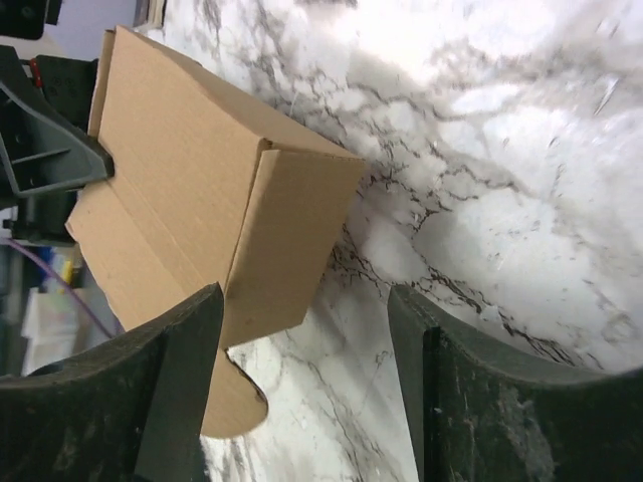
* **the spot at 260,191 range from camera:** 14.3 cm.
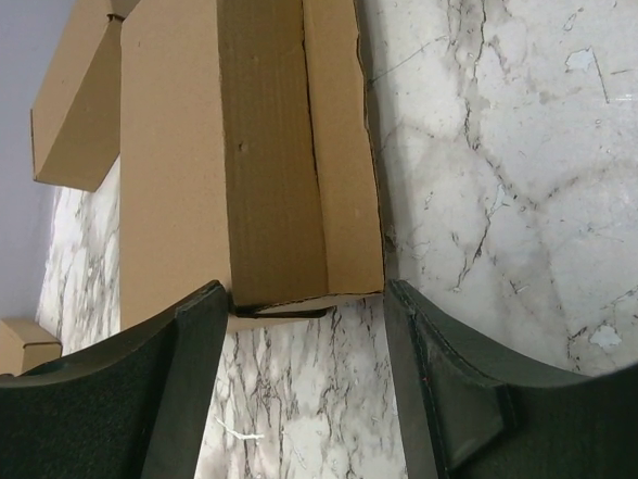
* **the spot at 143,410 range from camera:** 7.9 cm.
